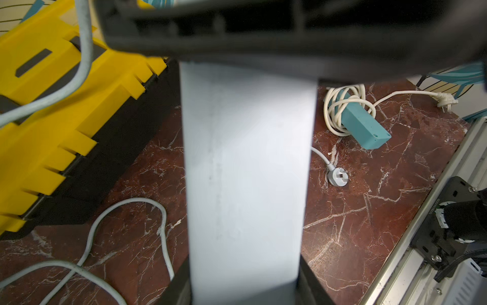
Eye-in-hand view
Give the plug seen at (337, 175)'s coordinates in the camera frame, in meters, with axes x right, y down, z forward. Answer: (0.198, 0.046, 0.357)
